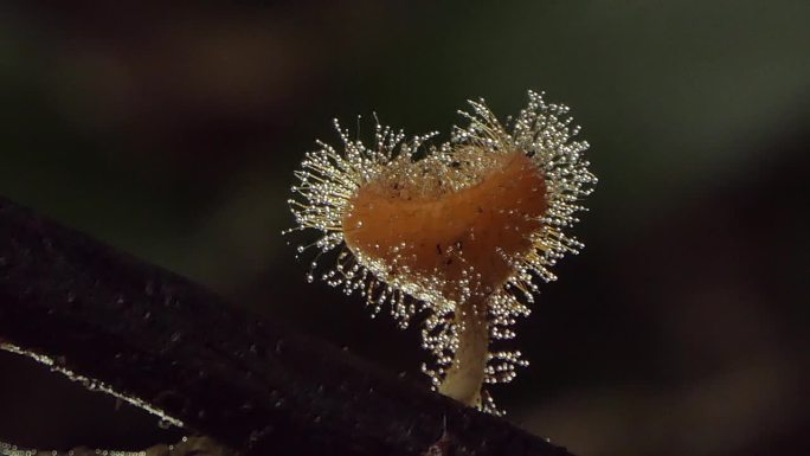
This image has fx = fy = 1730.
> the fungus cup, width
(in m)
0.017 metres.
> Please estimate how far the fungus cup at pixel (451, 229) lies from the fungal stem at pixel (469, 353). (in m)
0.007 metres.
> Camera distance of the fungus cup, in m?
0.097 metres.
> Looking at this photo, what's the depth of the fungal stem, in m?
0.098 metres.
